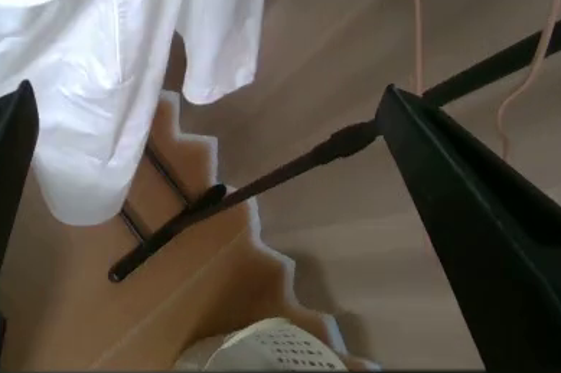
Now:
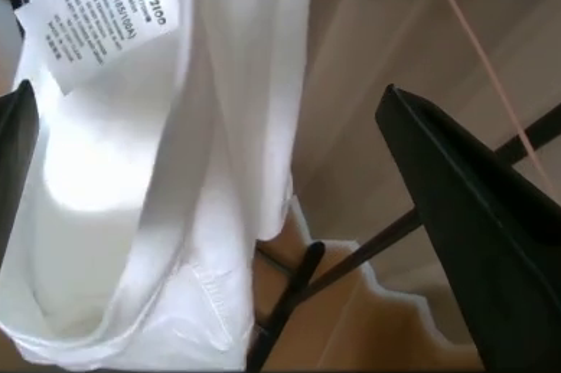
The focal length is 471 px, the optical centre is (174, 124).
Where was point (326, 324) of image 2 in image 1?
[201, 256]
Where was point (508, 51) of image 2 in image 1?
[450, 45]
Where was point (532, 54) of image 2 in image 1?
[468, 55]
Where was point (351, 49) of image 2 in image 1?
[318, 1]
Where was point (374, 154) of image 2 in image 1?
[300, 112]
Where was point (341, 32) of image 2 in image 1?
out of view
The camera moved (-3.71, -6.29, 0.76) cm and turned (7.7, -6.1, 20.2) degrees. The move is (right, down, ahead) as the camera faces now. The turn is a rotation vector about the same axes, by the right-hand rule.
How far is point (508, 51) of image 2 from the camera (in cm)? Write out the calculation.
Match in image 1: (450, 45)
Lens distortion: small
Without the rotation = (450, 45) rotated by (-7.7, 6.1, -20.2) degrees = (476, 2)
Parallax in y = 2 - 51 = -49 px
Pixels from centre = 2 - 124 = -122 px
Depth = (focal length * move down - pixels from centre * move ahead) / parallax = (471 * (-6.29) - (-122) * 0.76) / (-49) = (-2962.59 - (-92.72)) / (-49) = -2869.87 / (-49) = 58.6 cm
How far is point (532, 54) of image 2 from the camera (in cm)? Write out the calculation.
Match in image 1: (468, 55)
Lens distortion: too large to triangulate
Estimated depth ~ 56.5 cm
